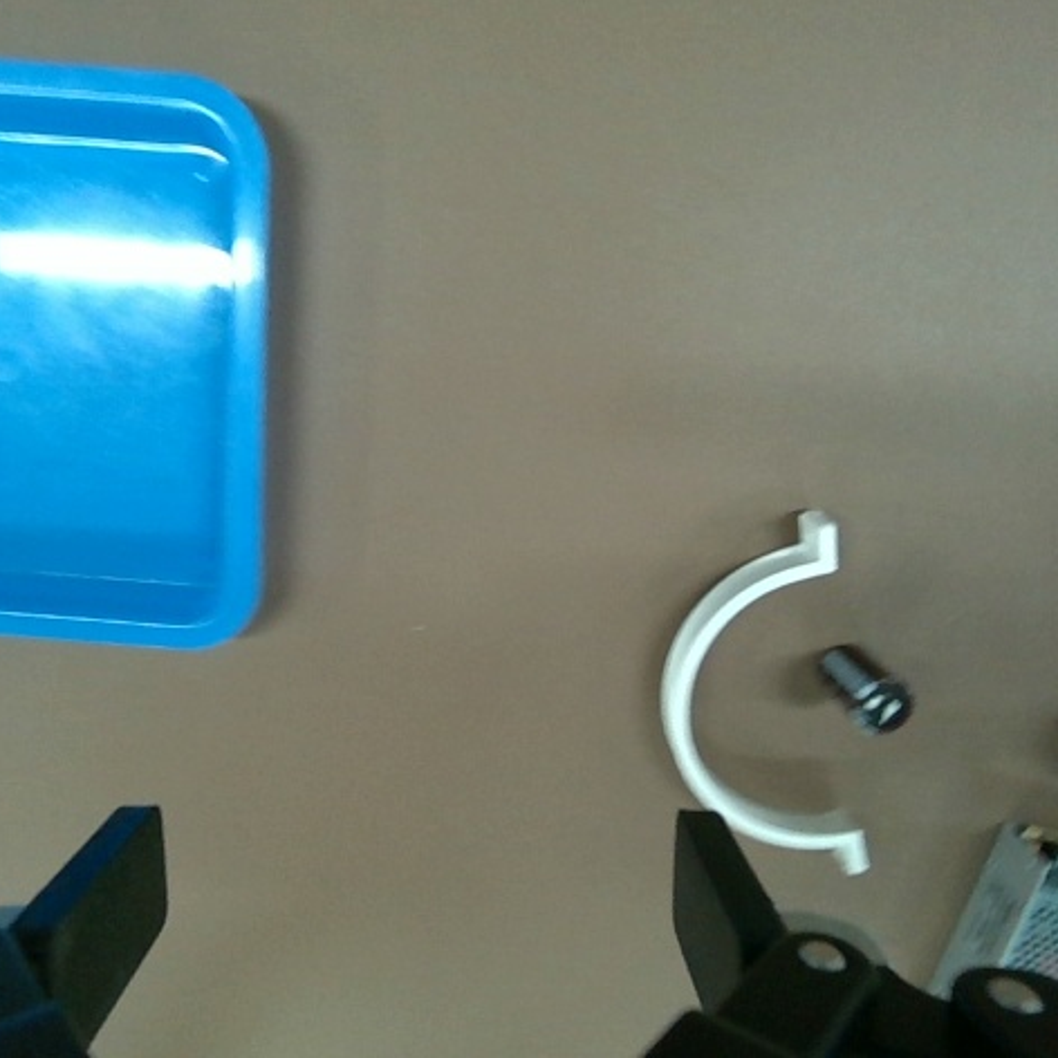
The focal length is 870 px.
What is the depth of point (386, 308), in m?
0.420
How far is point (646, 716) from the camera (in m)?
0.468
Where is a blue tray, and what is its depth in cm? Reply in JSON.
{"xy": [10, 256], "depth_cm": 41.6}
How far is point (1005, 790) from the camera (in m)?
0.476
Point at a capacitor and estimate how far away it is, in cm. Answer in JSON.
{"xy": [877, 698], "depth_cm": 41.1}
